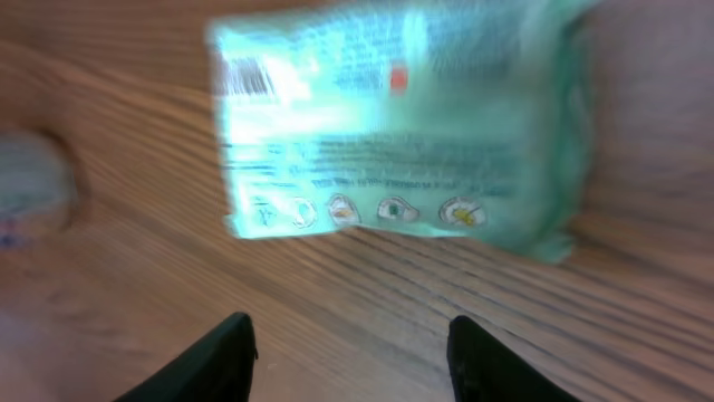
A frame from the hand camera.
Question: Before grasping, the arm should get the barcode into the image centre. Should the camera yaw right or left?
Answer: left

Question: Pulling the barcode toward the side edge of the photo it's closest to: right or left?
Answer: left

